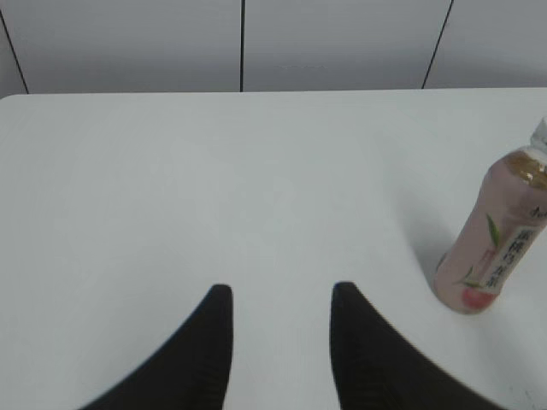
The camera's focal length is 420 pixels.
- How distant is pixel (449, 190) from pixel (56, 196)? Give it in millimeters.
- approx. 520 millimeters
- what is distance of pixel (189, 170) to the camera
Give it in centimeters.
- approx. 58.8 centimeters
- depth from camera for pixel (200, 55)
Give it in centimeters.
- approx. 78.0 centimeters
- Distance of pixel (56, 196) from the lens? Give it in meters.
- approx. 0.534 meters
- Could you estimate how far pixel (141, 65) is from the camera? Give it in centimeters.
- approx. 78.3 centimeters
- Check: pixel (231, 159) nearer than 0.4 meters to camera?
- no
